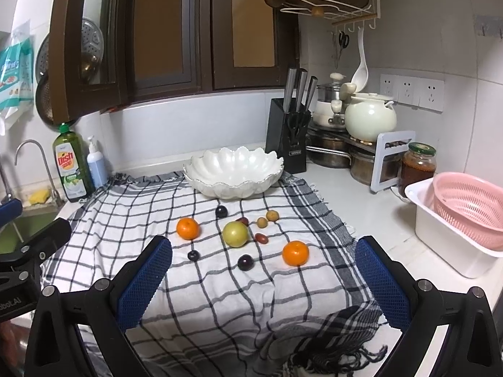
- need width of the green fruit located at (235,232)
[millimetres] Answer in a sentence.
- To grasp the green fruit located at (235,232), the gripper must open about 48 mm.
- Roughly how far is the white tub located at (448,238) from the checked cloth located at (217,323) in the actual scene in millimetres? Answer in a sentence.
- A straight line from the white tub located at (448,238) to the checked cloth located at (217,323) would be 407 mm long.
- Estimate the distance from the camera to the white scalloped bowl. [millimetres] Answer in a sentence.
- The white scalloped bowl has a depth from the camera of 696 mm.
